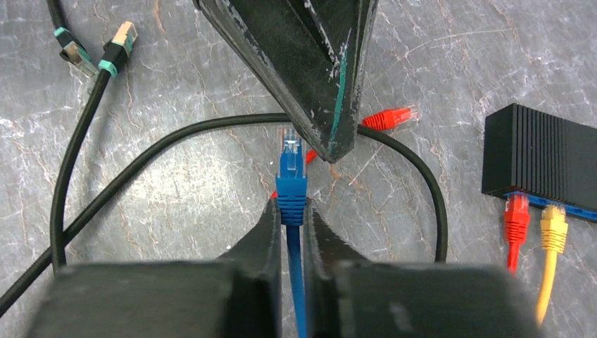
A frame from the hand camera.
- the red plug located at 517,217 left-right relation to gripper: right
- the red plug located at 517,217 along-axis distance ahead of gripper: 2.7 cm
